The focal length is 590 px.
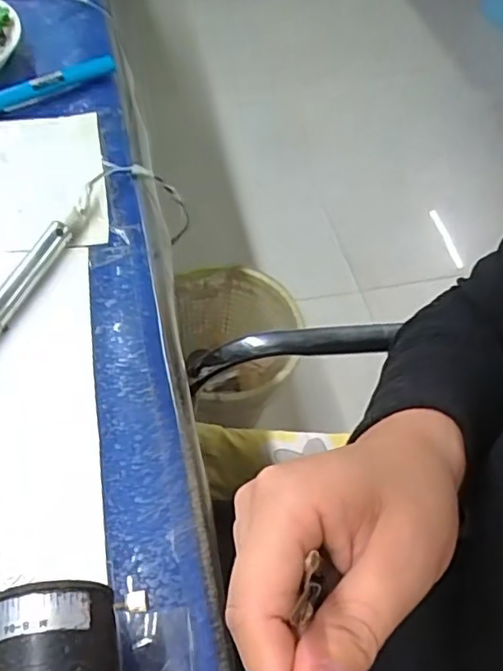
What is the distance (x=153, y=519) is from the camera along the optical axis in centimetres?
27.1

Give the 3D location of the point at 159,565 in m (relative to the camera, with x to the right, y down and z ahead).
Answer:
(-0.043, 0.106, 0.258)

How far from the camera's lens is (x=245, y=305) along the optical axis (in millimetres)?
1091

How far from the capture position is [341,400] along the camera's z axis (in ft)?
3.288

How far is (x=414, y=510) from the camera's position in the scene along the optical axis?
0.634 ft

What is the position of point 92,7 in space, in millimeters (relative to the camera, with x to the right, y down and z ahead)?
(-140, -275, 560)

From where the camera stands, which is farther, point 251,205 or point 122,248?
point 251,205

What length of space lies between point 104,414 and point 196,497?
0.068 meters

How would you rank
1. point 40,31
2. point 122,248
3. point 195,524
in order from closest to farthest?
point 195,524
point 122,248
point 40,31

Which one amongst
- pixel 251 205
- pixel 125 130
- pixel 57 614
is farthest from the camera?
pixel 251 205

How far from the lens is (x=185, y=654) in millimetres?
232

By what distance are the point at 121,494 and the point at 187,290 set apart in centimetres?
78.2

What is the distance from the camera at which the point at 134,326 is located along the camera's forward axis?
1.129ft

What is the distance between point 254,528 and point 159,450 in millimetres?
122

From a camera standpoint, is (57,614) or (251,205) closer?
(57,614)

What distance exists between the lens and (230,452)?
599 mm

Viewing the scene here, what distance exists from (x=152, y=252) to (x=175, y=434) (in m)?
0.138

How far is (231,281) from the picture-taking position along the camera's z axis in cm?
106.3

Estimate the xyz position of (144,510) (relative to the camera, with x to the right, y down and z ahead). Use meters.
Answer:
(-0.052, 0.085, 0.274)

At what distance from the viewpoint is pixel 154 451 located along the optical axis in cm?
29.5

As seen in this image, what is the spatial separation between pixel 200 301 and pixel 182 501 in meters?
0.787

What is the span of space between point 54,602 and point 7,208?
285 millimetres
